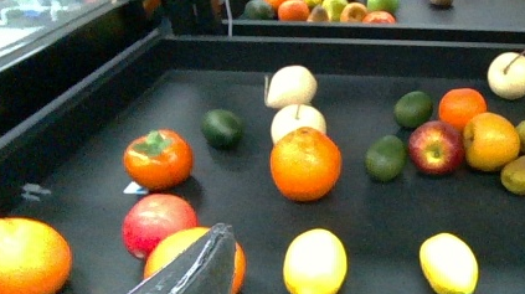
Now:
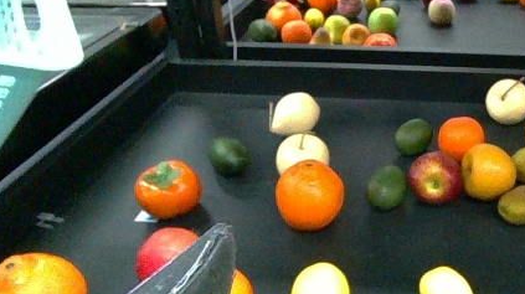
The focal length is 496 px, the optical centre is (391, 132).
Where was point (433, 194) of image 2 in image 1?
[434, 163]
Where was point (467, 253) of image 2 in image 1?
[470, 221]
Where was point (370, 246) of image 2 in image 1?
[368, 215]
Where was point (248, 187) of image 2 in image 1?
[242, 159]
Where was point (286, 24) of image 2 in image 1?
[283, 3]
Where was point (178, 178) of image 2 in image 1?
[168, 147]
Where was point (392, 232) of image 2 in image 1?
[391, 202]
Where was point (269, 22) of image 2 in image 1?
[266, 2]
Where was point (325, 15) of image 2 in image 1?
out of view
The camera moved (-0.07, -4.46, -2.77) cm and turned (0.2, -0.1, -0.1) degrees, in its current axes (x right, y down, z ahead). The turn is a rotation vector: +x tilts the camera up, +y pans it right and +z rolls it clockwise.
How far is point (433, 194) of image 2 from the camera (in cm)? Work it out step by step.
In image 1: (434, 163)
Lens distortion: small
Corrected for the turn = (434, 163) rotated by (-0.2, 0.1, 0.1) degrees = (435, 165)
Disparity in y = 165 − 194 = -29 px
Pixels from centre = 165 − 132 = 33 px
Depth = (focal length × move down − pixels from centre × move ahead) / disparity = (496 × (-4.46) − 33 × (-2.77)) / (-29) = (-2212.16 − (-91.41)) / (-29) = -2120.75 / (-29) = 73.1 cm
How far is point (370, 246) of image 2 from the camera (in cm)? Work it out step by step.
In image 1: (368, 215)
Lens distortion: small
Corrected for the turn = (368, 215) rotated by (-0.2, 0.1, 0.1) degrees = (369, 217)
Disparity in y = 217 − 246 = -29 px
Pixels from centre = 217 − 132 = 85 px
Depth = (focal length × move down − pixels from centre × move ahead) / disparity = (496 × (-4.46) − 85 × (-2.77)) / (-29) = (-2212.16 − (-235.45)) / (-29) = -1976.71 / (-29) = 68.2 cm
